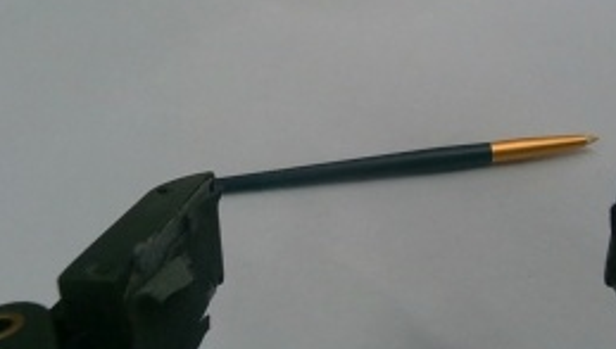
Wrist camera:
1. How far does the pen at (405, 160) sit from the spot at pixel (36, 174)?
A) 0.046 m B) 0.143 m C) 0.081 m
B
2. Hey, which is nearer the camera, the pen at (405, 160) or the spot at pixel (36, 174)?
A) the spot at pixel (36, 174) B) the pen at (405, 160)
B
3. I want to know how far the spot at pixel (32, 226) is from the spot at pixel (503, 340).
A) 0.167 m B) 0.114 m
A
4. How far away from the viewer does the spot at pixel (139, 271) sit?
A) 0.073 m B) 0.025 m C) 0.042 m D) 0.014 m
A
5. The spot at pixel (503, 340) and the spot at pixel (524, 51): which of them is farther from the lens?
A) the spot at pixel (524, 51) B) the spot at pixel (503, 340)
A
